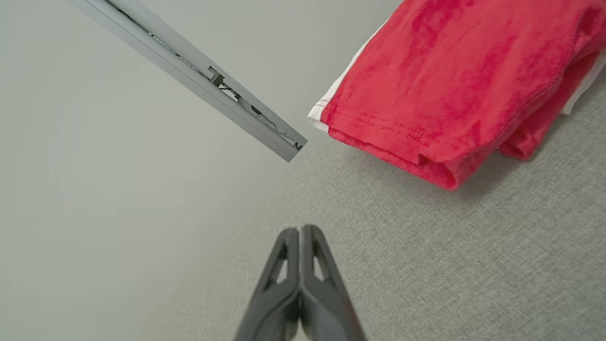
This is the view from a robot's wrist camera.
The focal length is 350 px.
**Tell me the distance from the camera to the garment @ column 502, row 45. Roughly is fine. Answer in a sentence.**
The camera is separated from the garment @ column 502, row 45 by 21 cm.

**Tell me the distance from the camera to pixel column 17, row 80. Roughly is fine. Answer in a sentence.**
The camera is separated from pixel column 17, row 80 by 66 cm.

**Tell me the distance from the camera to pixel column 330, row 48. Roughly is fine. Answer in a sentence.**
The camera is separated from pixel column 330, row 48 by 73 cm.

**Tell me the distance from the camera to pixel column 592, row 237. Roughly is fine. Answer in a sentence.**
The camera is separated from pixel column 592, row 237 by 15 cm.

**Tell me the distance from the camera to pixel column 109, row 204. Roughly is fine. Answer in a sentence.**
The camera is separated from pixel column 109, row 204 by 78 cm.

